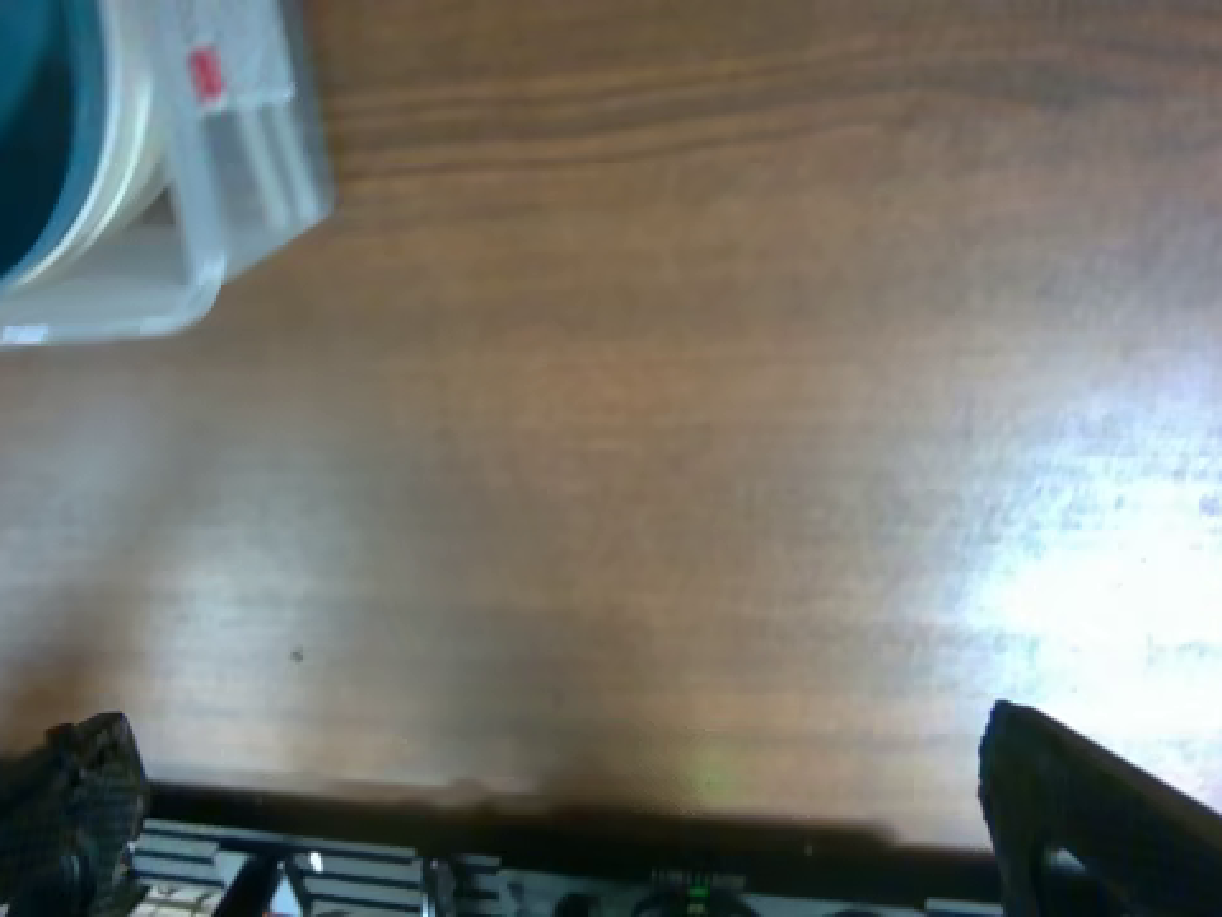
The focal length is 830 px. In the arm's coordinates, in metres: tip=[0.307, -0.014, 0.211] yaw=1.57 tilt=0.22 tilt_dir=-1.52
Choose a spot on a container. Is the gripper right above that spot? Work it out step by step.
Container: pixel (245, 161)
Where the gripper would land: (682, 295)
Error right in the picture: about -0.118 m
Error up in the picture: about 0.049 m
Picture right, in the arm's axes = (cos(yaw), sin(yaw)) = (cos(1.57), sin(1.57)) = (0.001, 1.000)
Picture up, in the arm's axes = (-sin(yaw), cos(yaw)) = (-1.000, 0.001)
Move = error right * picture right + error up * picture up = -0.118 * (0.001, 1.000) + 0.049 * (-1.000, 0.001) = (-0.049, -0.118) m
Goal = tip + move = (0.307, -0.014) + (-0.049, -0.118) = (0.258, -0.132) m
Length of the move = sqrt((-0.049)^2 + (-0.118)^2) = 0.128 m
Lined up (within 0.02 m)? 0.128 >= 0.02, so no
